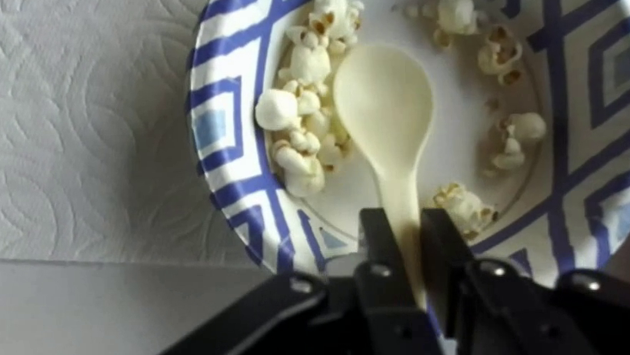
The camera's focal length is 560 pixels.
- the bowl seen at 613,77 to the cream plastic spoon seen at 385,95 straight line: 7.3 cm
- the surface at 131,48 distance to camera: 20.7 cm
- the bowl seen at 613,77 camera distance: 18.3 cm
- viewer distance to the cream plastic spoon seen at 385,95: 18.5 cm
